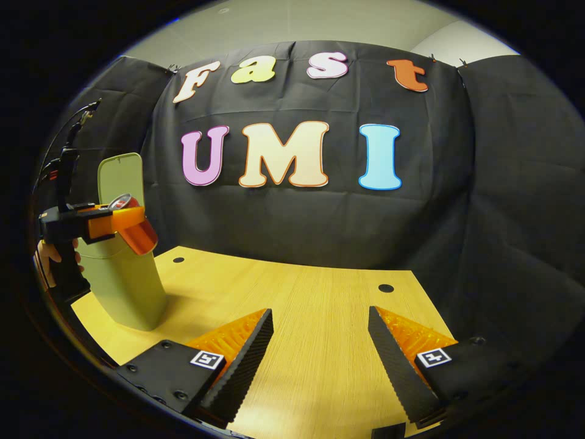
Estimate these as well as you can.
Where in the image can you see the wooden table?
[309, 299]

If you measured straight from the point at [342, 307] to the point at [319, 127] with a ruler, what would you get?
69.4 cm

